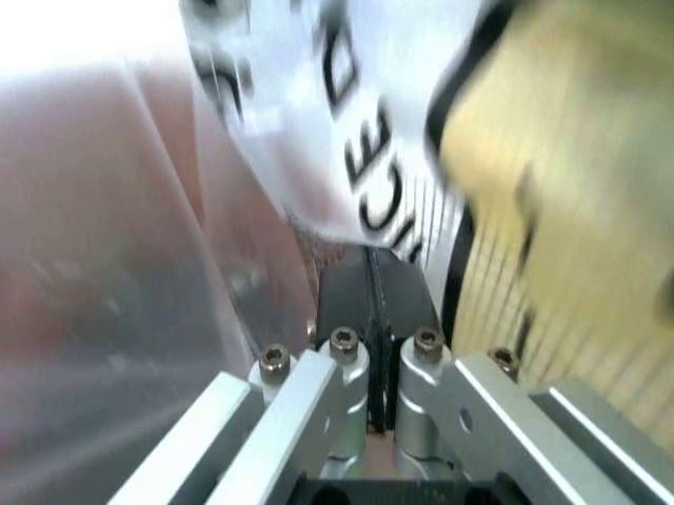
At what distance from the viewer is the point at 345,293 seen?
0.12m

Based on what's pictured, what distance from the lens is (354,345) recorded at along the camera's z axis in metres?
0.09
